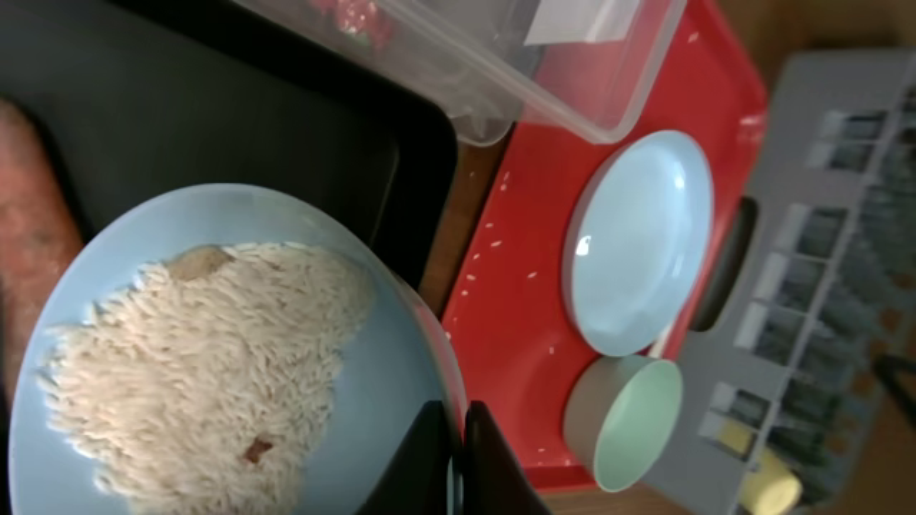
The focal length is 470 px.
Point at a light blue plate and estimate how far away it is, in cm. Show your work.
Location: (637, 233)
Edge pixels: (600, 350), (672, 132)
Span in the image = sqrt((672 - 600)^2 + (350 - 132)^2) = 230 px
True span ≈ 18.8 cm
Distance from the camera = focal length * true span / span in the image = 470 * 18.8 / 230 = 38.4 cm
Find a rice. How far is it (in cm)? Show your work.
Location: (186, 384)
Edge pixels: (80, 325), (328, 418)
Span in the image = sqrt((328 - 80)^2 + (418 - 325)^2) = 265 px
True span ≈ 7.3 cm
Distance from the camera = focal length * true span / span in the image = 470 * 7.3 / 265 = 12.9 cm
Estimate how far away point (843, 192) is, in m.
0.42
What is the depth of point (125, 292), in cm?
13.2
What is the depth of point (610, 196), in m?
0.35
